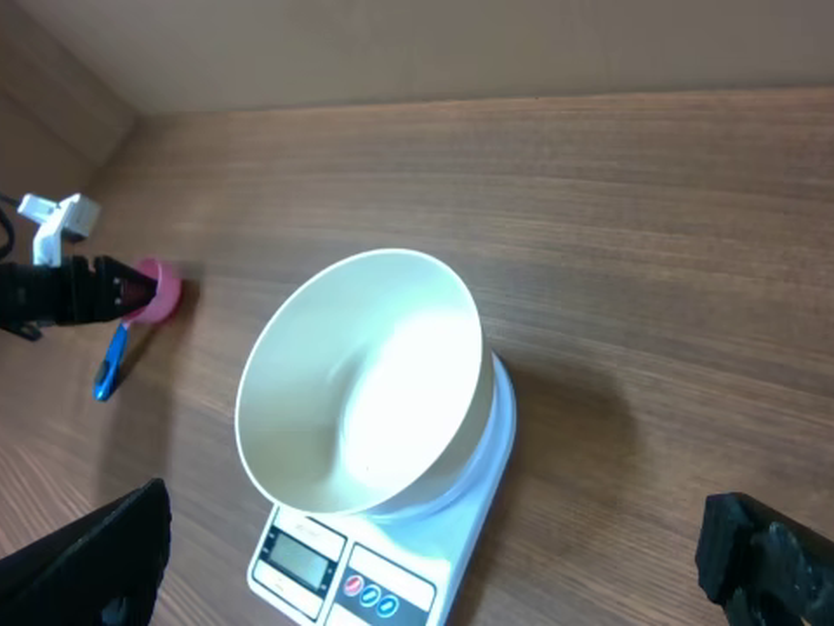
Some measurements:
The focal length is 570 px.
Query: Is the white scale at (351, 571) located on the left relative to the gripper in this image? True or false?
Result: True
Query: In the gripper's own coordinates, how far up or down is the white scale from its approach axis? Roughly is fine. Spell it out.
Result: Down two hundred twenty-seven millimetres
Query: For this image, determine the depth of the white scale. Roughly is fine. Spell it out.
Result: Three hundred fifty-seven millimetres
